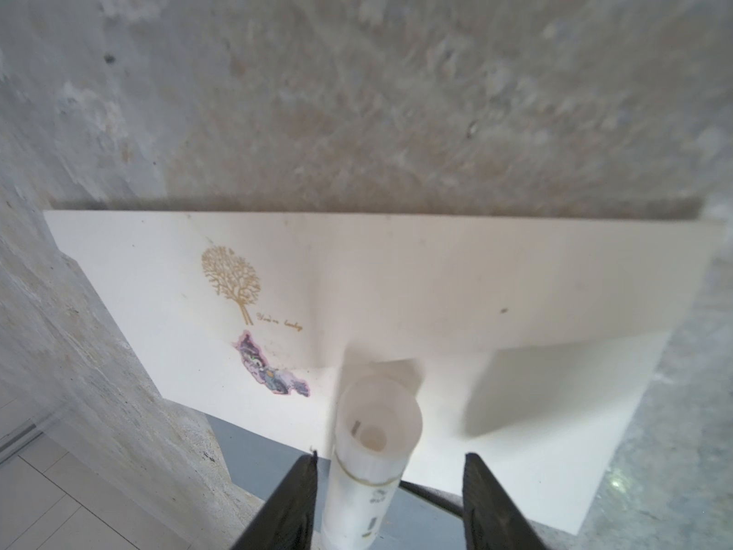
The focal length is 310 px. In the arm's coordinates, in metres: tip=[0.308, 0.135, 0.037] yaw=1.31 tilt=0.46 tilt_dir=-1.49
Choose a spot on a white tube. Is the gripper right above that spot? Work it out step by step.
White tube: at (367, 496)
Going straight down, the gripper lands at: (379, 473)
Error right in the image ≈ -0.002 m
Error up in the image ≈ -0.009 m
Image right, in the arm's axes = (cos(yaw), sin(yaw)) = (cos(1.31), sin(1.31)) = (0.258, 0.966)
Image up, in the arm's axes = (-sin(yaw), cos(yaw)) = (-0.966, 0.258)
Move = error right * image right + error up * image up = -0.002 * (0.258, 0.966) + (-0.009) * (-0.966, 0.258) = (0.008, -0.004) m
Target = tip + move = (0.308, 0.135) + (0.008, -0.004) = (0.316, 0.131) m
Distance to move = sqrt(0.008^2 + (-0.004)^2) = 0.009 m
Lined up (within 0.02 m)? 0.009 < 0.02, so yes
